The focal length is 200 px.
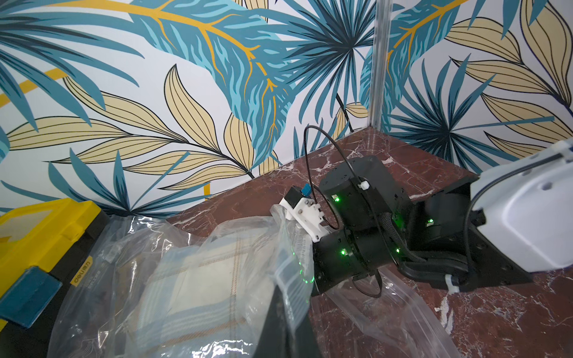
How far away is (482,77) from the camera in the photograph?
0.48 metres

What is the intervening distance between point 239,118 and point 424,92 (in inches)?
22.49

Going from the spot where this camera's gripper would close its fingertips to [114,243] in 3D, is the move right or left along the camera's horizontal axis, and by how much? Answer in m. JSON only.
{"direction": "left", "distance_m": 0.385}

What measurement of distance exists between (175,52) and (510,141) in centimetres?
81.6

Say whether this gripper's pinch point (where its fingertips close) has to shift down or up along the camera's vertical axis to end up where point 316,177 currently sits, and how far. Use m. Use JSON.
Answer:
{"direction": "up", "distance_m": 0.053}

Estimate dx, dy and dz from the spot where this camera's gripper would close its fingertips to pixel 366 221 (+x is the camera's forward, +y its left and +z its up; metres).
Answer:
(0.120, -0.087, 0.007)

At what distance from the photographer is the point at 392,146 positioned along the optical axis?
2.204 feet

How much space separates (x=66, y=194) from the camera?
0.47m

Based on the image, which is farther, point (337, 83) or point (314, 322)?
point (337, 83)

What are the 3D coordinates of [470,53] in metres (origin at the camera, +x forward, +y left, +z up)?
(0.487, -0.448, 0.284)

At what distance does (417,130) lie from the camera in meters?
0.69

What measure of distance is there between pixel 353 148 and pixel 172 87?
0.57m

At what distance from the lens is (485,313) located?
0.31m

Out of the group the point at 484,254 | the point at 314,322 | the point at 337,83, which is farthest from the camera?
the point at 337,83

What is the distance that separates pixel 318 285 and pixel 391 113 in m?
0.71

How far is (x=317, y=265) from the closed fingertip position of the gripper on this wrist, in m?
0.18

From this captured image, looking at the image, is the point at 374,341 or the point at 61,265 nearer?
the point at 374,341

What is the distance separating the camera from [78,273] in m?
0.38

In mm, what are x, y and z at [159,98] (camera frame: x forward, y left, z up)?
(477, 302, 177)

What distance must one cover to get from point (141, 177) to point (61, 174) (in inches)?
5.88

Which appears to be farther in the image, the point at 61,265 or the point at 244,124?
the point at 244,124

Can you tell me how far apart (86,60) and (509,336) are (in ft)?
2.75

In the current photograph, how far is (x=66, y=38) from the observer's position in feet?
1.21

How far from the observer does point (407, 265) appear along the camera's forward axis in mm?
193

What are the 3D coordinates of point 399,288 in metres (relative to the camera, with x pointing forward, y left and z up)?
(0.354, -0.199, -0.181)

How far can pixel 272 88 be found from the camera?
59.1 cm

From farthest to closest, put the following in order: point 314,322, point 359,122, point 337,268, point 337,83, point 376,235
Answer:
point 359,122, point 337,83, point 314,322, point 337,268, point 376,235
